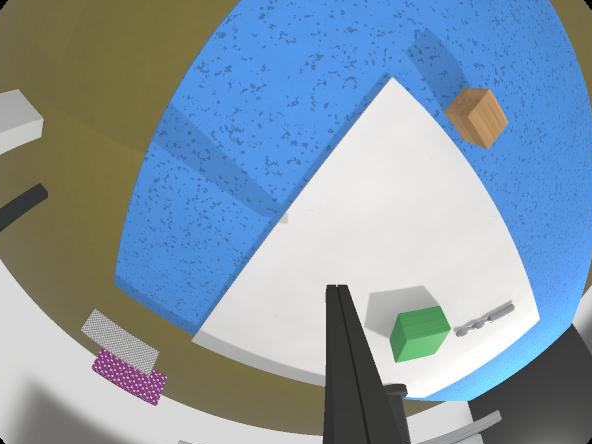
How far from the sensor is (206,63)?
10.6 cm

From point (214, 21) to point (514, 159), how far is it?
2.784 feet

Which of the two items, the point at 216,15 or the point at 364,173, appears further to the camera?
the point at 216,15

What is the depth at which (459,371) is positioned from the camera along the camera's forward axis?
0.313 m

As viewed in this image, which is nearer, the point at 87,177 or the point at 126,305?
the point at 87,177

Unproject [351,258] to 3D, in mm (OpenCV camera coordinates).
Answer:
(42, 28, 168)

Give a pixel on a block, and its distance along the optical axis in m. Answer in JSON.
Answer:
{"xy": [418, 333], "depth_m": 0.174}

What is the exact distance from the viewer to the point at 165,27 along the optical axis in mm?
498

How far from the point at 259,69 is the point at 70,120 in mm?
1271

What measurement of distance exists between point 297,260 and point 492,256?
194 millimetres

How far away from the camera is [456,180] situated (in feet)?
0.434

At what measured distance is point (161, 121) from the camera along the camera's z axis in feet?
0.405

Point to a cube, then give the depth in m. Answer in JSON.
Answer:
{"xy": [477, 116], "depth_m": 0.089}

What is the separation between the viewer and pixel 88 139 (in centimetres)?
69.1

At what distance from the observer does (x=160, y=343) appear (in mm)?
1490

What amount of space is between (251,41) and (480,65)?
152mm

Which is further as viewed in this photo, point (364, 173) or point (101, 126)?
point (101, 126)

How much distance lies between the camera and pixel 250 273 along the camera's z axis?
17.9 cm

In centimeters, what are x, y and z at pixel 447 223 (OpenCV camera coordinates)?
(11.8, 0.1, 14.9)
